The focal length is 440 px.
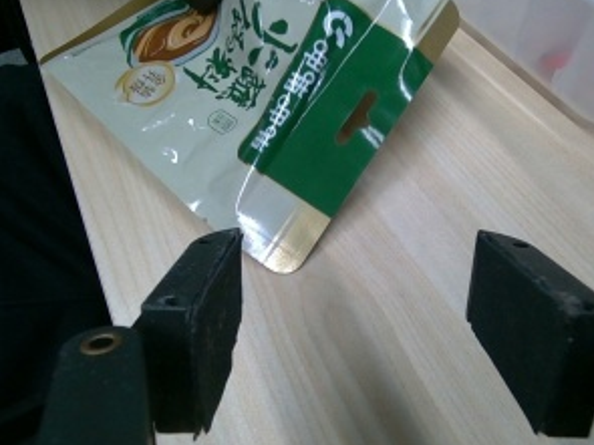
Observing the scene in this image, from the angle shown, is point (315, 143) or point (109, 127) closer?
point (315, 143)

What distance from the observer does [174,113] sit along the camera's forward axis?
0.659ft

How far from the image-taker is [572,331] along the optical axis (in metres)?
0.064

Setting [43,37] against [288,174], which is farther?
[43,37]

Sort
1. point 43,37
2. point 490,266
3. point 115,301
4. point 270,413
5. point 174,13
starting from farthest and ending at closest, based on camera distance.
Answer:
point 43,37, point 174,13, point 115,301, point 270,413, point 490,266

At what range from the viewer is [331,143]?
0.548 feet

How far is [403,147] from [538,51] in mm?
65

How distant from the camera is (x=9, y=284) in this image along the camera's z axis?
247 millimetres

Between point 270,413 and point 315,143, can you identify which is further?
point 315,143

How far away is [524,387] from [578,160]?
12.5 cm

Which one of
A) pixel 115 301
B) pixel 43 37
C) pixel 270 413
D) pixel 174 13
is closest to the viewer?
pixel 270 413

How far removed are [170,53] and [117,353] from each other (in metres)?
0.187

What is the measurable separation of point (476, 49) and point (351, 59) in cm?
7.6

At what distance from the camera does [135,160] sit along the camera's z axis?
0.197 metres

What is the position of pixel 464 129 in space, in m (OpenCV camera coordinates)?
(0.070, -0.039, 0.180)

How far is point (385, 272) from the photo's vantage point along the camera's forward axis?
154 millimetres

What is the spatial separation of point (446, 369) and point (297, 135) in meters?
0.098

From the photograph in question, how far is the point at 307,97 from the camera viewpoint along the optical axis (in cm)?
17.0

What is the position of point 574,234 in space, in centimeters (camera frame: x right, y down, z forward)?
(9.8, 0.4, 15.0)

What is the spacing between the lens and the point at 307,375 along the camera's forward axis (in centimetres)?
14.1

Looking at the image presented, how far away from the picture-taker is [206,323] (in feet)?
0.247

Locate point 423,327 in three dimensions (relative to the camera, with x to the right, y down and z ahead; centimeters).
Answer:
(4.2, 3.5, 14.2)

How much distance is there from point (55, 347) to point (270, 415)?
0.515 ft
